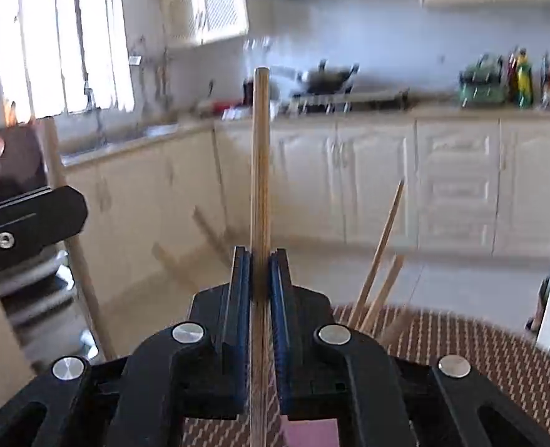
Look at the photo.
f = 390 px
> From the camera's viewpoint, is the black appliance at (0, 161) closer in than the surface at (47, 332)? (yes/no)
yes
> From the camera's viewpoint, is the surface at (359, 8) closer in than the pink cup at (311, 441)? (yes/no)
no
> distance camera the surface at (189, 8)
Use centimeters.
approx. 232.7cm
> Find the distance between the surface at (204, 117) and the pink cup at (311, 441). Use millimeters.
approx. 2497mm
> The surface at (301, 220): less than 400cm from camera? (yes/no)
yes
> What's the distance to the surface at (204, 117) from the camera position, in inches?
approx. 100.6in
